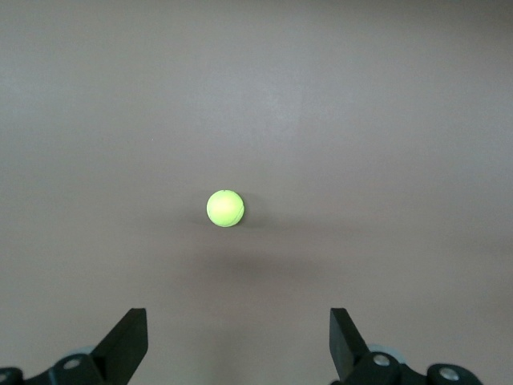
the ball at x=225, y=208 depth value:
53 cm
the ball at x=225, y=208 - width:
7 cm
